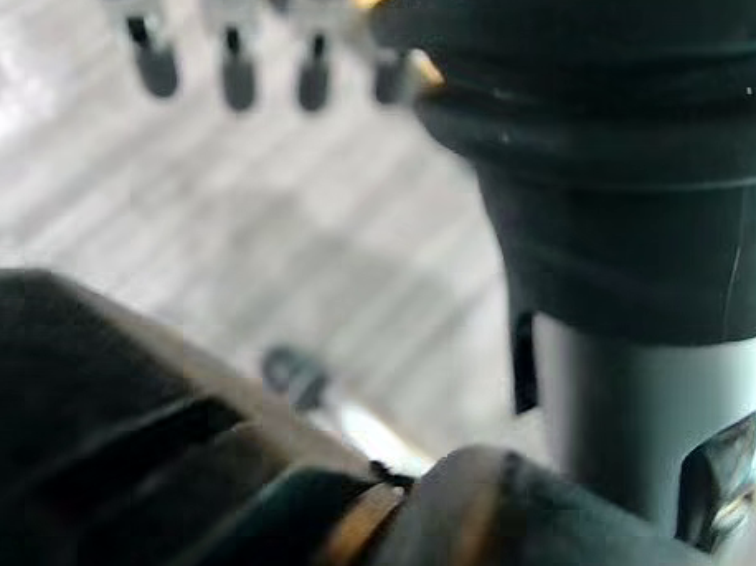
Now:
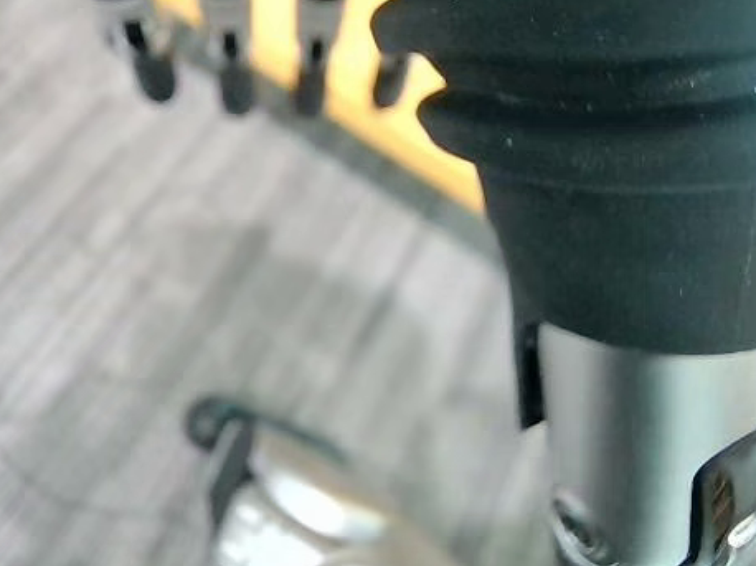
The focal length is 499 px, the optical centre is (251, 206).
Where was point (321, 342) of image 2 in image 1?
[407, 325]
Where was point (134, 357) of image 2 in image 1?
[233, 292]
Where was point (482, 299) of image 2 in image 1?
hidden
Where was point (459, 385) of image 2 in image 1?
hidden
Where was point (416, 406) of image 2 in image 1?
[487, 410]
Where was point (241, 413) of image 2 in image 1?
[319, 368]
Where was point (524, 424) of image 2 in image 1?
on the gripper
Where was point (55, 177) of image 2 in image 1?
[195, 113]
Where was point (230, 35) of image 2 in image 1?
on the gripper
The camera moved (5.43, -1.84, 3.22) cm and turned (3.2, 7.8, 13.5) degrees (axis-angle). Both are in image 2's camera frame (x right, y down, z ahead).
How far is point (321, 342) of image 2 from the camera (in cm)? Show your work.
Same point in image 1: (407, 325)
Lens distortion: small
With the camera's turn undone = (407, 325) rotated by (-3.2, -7.8, -13.5) degrees = (363, 319)
Shift in x = 363 − 321 = 42 px
Pixels from centre = 363 − 251 = 112 px
Depth = (focal length × move right − pixels from centre × move ahead) ÷ shift = (499 × 5.43 − 112 × 3.22) ÷ 42 = (2709.57 − 360.64) ÷ 42 = 2348.93 ÷ 42 = 55.9 cm
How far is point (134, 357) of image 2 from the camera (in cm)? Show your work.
Same point in image 1: (233, 292)
Lens distortion: small
With the camera's turn undone = (233, 292) rotated by (-3.2, -7.8, -13.5) degrees = (189, 332)
Shift in x = 189 − 134 = 55 px
Pixels from centre = 189 − 251 = -62 px
Depth = (focal length × move right − pixels from centre × move ahead) ÷ shift = (499 × 5.43 − (-62) × 3.22) ÷ 55 = (2709.57 − (-199.64)) ÷ 55 = 2909.21 ÷ 55 = 52.9 cm
